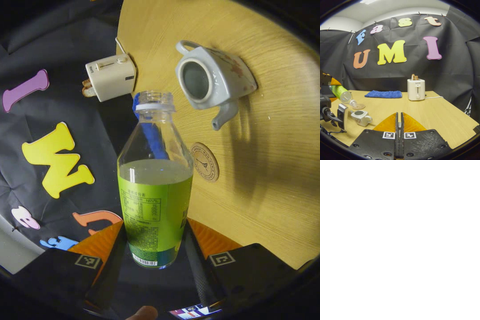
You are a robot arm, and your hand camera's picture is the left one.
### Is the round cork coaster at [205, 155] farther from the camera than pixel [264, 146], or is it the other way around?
the round cork coaster at [205, 155]

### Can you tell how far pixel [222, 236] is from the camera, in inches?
3.7in

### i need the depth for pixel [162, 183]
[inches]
3.4in

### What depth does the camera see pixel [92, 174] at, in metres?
0.597m

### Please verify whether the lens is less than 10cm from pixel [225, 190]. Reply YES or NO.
NO

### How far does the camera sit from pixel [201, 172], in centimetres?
32.3cm

